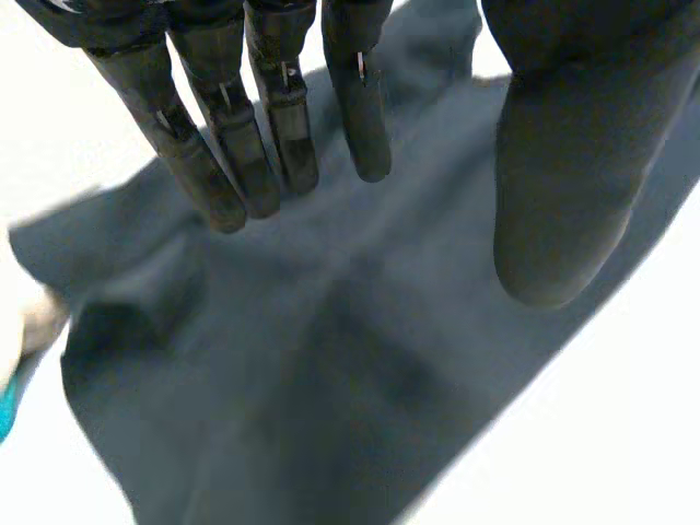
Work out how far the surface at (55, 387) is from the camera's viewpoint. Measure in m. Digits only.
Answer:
0.315
